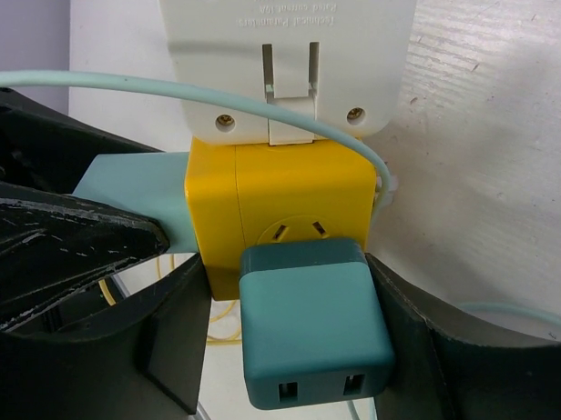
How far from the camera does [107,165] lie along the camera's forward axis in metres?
0.138

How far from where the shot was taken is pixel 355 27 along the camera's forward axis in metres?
0.088

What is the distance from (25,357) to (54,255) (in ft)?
0.310

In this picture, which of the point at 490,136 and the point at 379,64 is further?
the point at 490,136

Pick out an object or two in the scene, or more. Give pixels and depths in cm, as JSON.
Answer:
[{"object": "dark teal charger", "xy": [314, 331], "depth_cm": 9.6}]

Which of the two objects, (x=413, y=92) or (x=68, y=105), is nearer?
(x=413, y=92)

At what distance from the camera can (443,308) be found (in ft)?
0.276

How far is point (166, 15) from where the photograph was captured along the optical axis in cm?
8.5

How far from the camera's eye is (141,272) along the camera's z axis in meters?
0.404

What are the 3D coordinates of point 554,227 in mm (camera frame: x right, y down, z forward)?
(97, 6, 123)

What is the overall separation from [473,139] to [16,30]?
62.0cm

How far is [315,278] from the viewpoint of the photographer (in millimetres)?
107

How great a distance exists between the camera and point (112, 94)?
1.372 ft

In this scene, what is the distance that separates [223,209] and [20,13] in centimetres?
58.9

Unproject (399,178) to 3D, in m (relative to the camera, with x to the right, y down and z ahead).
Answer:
(0.055, -0.015, 0.165)

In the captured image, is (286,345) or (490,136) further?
(490,136)

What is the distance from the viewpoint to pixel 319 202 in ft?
0.362

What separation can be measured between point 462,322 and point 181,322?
6.1 cm
